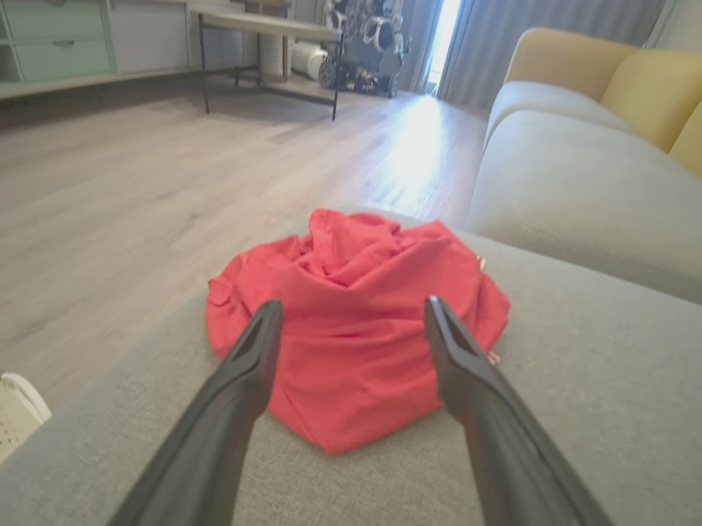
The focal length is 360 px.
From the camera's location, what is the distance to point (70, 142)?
4.540 ft

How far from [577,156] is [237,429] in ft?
3.25

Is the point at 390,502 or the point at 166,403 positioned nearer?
the point at 390,502

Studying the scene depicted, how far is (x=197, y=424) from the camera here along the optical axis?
6.5cm

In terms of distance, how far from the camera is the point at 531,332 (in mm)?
274

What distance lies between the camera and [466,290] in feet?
0.73

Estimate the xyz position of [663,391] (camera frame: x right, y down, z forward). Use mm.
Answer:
(219, 90, 238)

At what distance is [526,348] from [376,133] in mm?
1996

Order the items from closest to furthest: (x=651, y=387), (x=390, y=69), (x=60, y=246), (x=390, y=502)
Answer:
(x=390, y=502) < (x=651, y=387) < (x=60, y=246) < (x=390, y=69)

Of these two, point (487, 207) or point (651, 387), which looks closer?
point (651, 387)

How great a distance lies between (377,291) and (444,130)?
244.5 cm

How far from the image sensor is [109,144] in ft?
4.62

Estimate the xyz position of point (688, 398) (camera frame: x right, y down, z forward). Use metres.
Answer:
(0.235, 0.094, 0.234)

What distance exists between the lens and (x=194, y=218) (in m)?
1.05

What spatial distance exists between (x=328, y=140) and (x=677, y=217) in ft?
4.95

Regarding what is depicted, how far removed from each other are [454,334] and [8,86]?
1.91 m

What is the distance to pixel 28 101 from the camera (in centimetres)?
168.7

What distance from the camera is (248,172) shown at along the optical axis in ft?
4.50

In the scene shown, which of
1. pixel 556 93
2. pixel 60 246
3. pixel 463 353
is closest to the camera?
pixel 463 353

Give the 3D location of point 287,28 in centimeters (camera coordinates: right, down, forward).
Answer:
(-29.7, -110.5, 170.6)

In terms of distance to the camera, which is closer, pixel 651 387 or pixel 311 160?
pixel 651 387

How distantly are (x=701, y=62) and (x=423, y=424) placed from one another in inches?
72.99

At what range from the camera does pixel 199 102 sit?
205.8 cm
